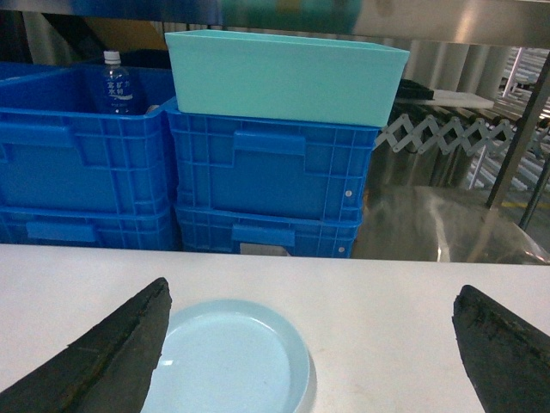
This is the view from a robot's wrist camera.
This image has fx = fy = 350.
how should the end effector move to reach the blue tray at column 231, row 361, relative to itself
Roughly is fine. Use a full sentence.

My fingers reach the blue tray at column 231, row 361 once I move 64 millimetres to the left, 258 millimetres down and 166 millimetres forward.

